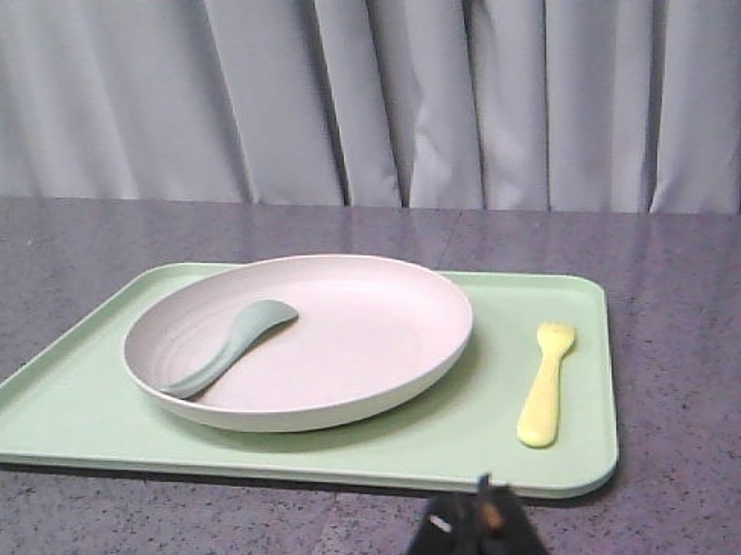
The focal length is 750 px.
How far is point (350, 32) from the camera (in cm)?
73.0
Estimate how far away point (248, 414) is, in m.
0.400
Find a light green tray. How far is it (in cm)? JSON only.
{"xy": [70, 409], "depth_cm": 46.3}
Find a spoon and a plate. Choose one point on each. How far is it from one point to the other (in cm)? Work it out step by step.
Spoon: pixel (262, 315), depth ≈ 53.5 cm
Plate: pixel (381, 327), depth ≈ 54.7 cm
Gap in the image plane ≈ 8.4 cm
Depth gap = 54.7 - 53.5 = 1.2 cm
Total distance = sqrt(gap in the image plane^2 + depth gap^2) = sqrt(8.4^2 + 1.2^2) = 8.5 cm
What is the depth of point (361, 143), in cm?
78.6
